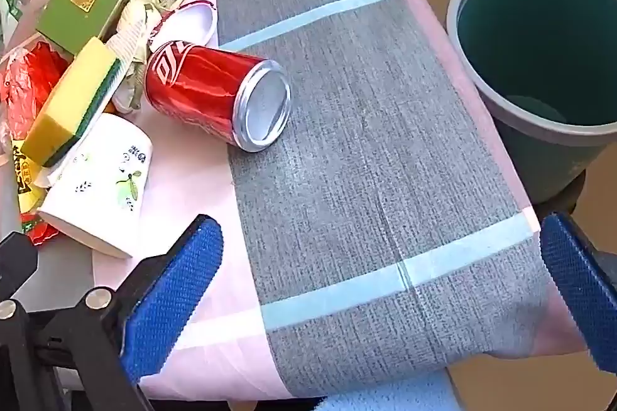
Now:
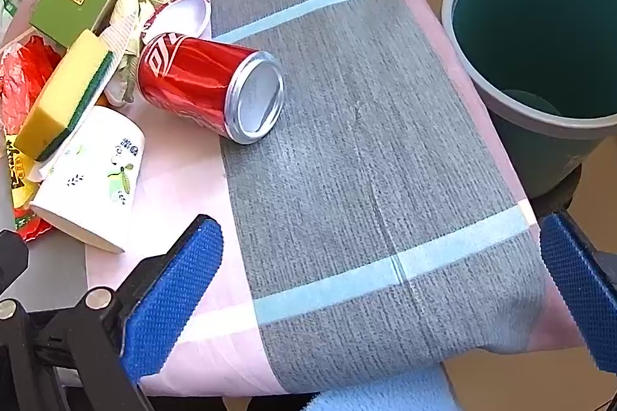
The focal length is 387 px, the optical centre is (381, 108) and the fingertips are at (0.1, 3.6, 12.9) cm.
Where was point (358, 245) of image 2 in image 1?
[364, 252]
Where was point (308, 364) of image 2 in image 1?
[315, 369]
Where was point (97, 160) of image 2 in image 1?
[105, 167]
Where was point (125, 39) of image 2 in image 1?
[133, 46]
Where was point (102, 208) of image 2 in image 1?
[110, 215]
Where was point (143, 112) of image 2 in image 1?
[150, 119]
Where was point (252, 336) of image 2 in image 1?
[259, 341]
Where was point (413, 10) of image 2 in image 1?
[418, 18]
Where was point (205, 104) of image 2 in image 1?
[213, 112]
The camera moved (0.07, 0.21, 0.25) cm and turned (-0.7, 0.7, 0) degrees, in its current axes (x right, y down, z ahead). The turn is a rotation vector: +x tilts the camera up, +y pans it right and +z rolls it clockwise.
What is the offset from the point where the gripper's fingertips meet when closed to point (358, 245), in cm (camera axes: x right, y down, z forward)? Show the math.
Match in image 1: (364, 252)
Lens distortion: small
Corrected for the turn = (364, 252) rotated by (0.7, -0.7, 0) degrees = (359, 247)
Shift in y = 247 - 245 = 2 px, too small to triangulate
Depth by eye ~ 20.0 cm
Right of the camera ~ -1.3 cm
Down from the camera ~ 7.5 cm
From the fingertips = (right, down, depth) - fingertips = (-1.3, 7.5, 20.0) - (0.1, 3.6, 12.9) = (-1.4, 3.9, 7.1) cm
Would the fingertips close on that exact spot? no
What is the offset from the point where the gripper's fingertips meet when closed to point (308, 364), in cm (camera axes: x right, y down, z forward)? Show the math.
Match in image 1: (315, 369)
Lens distortion: too large to triangulate
Depth by eye ~ 16.6 cm
Right of the camera ~ -3.8 cm
Down from the camera ~ 13.3 cm
From the fingertips = (right, down, depth) - fingertips = (-3.8, 13.3, 16.6) - (0.1, 3.6, 12.9) = (-3.9, 9.7, 3.7) cm
Would the fingertips close on that exact spot? no
